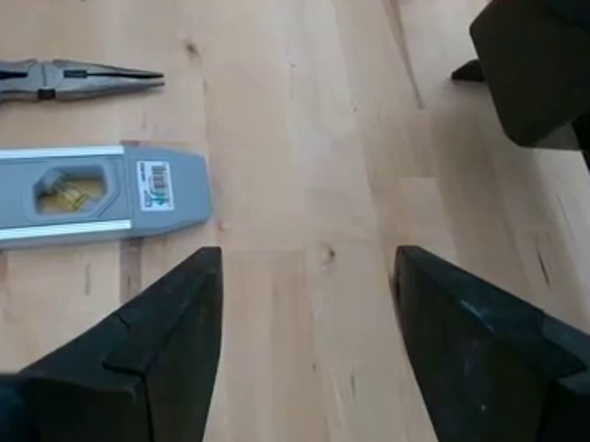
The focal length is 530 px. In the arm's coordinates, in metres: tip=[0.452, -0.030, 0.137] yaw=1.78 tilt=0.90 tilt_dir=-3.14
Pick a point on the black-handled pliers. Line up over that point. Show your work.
Black-handled pliers: at (20, 81)
Spot straight below the gripper: (203, 373)
Offset right in the image ≈ -0.096 m
Offset up in the image ≈ 0.122 m
Image right, in the arm's axes = (cos(yaw), sin(yaw)) = (cos(1.78), sin(1.78)) = (-0.208, 0.978)
Image up, in the arm's axes = (-sin(yaw), cos(yaw)) = (-0.978, -0.208)
Move = offset right · image right + offset up · image up = -0.096 · (-0.208, 0.978) + 0.122 · (-0.978, -0.208) = (-0.099, -0.119) m
Goal = tip + move = (0.452, -0.030) + (-0.099, -0.119) = (0.353, -0.149) m
Distance to move = √((-0.099)² + (-0.119)²) = 0.155 m
Lined up already (within 0.02 m)? 0.155 ≥ 0.02, so no
